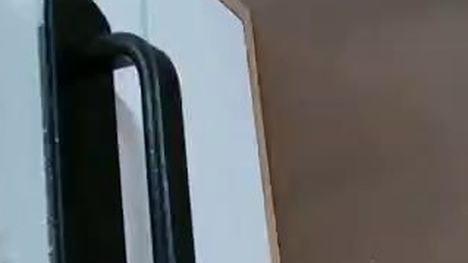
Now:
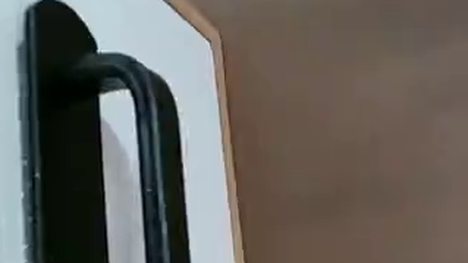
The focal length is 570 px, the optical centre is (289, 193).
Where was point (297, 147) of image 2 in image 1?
[325, 121]
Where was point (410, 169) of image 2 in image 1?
[434, 139]
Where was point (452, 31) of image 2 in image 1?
out of view
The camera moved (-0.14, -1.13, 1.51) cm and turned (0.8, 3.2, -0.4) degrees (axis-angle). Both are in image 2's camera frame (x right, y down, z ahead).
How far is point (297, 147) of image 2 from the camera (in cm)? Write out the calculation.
Same point in image 1: (325, 121)
Lens distortion: small
Corrected for the turn = (325, 121) rotated by (-0.8, -3.2, 0.4) degrees = (294, 129)
Disparity in y = 129 - 147 = -18 px
Pixels from centre = 129 - 193 = -64 px
Depth = (focal length * move down - pixels from centre * move ahead) / disparity = (570 * (-1.13) - (-64) * 1.51) / (-18) = (-644.1 - (-96.64)) / (-18) = -547.46 / (-18) = 30.4 cm
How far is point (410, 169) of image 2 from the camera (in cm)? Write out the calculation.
Same point in image 1: (434, 139)
Lens distortion: small
Corrected for the turn = (434, 139) rotated by (-0.8, -3.2, 0.4) degrees = (401, 149)
Disparity in y = 149 - 169 = -20 px
Pixels from centre = 149 - 193 = -44 px
Depth = (focal length * move down - pixels from centre * move ahead) / disparity = (570 * (-1.13) - (-44) * 1.51) / (-20) = (-644.1 - (-66.44)) / (-20) = -577.66 / (-20) = 28.9 cm
